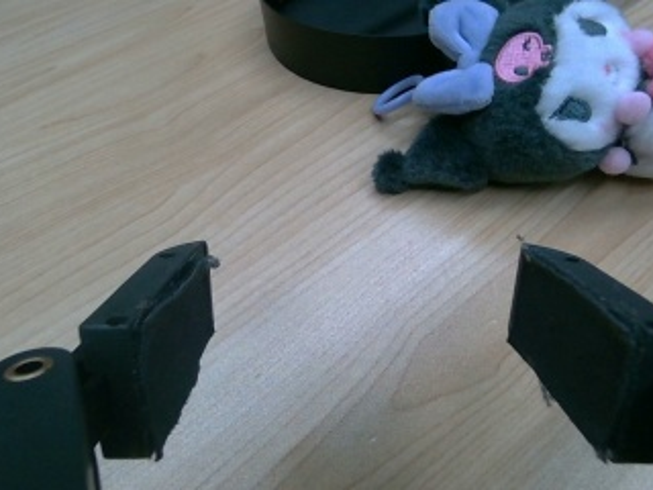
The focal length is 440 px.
estimated depth of the black-and-white plush doll seen at (x=549, y=96): 0.150 metres
depth at pixel (x=135, y=68): 0.260 metres
pixel (x=237, y=411) distance to camera: 0.137 metres
lens-to-pixel (x=252, y=84) distance: 0.240 metres
closer one (pixel (x=143, y=384), pixel (x=433, y=395)): Pixel (x=143, y=384)
pixel (x=647, y=225) z distance from camera: 0.167 metres
